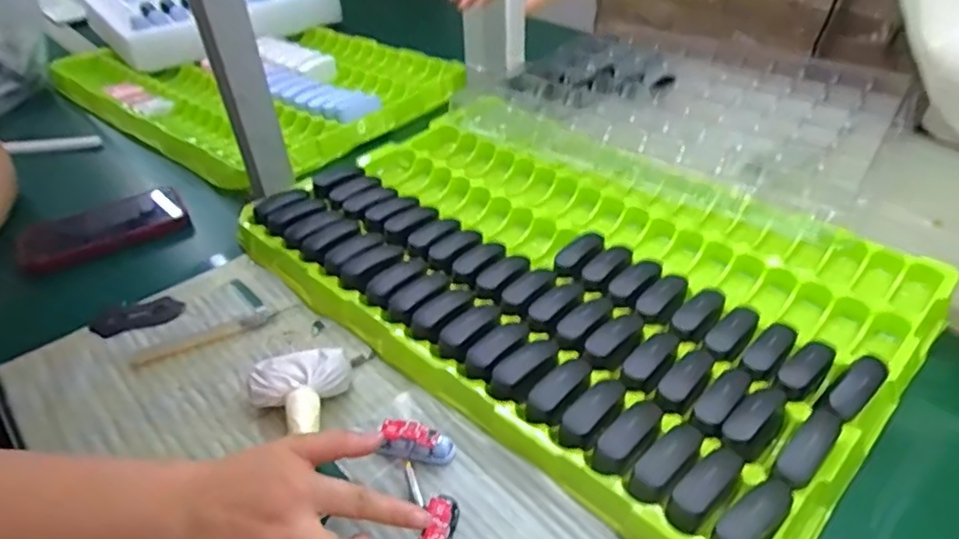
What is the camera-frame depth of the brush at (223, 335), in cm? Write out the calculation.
Edges: (129, 364), (299, 305)
Real span parallel to the image plane: about 16.0 cm
Apparent span = sqrt((299 - 129)^2 + (364 - 305)^2) = 180 px
Focal length: about 610 px
Depth = focal length * real span / apparent span = 610 * 16.0 / 180 = 54.2 cm
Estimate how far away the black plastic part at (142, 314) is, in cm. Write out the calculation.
Edges: (88, 328), (184, 304)
Real span parallel to the image plane: about 9.3 cm
Apparent span = sqrt((184 - 88)^2 + (328 - 304)^2) = 99 px
Depth = focal length * real span / apparent span = 610 * 9.3 / 99 = 57.3 cm
